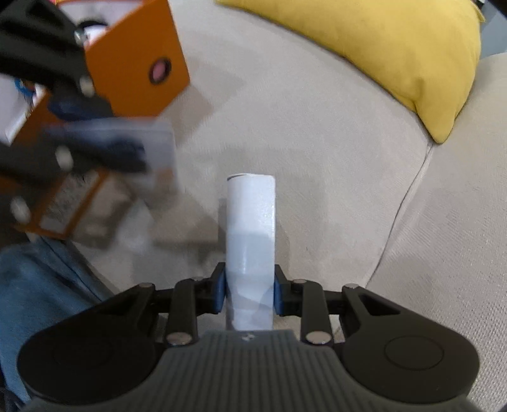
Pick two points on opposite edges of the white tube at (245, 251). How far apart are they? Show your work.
True size ≈ 2.3 cm
Edge pixels: (226, 251), (274, 252)
Size in the image = sqrt((274 - 226)^2 + (252 - 251)^2) = 48 px
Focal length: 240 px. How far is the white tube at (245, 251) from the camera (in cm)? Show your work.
Distance from the camera = focal length * true size / size in the image = 240 * 2.3 / 48 = 11.5 cm
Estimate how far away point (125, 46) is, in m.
0.109
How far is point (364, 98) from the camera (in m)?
0.207
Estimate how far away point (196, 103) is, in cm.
19.1
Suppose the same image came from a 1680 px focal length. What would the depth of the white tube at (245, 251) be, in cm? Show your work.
Distance from the camera = focal length * true size / size in the image = 1680 * 2.3 / 48 = 80.5 cm
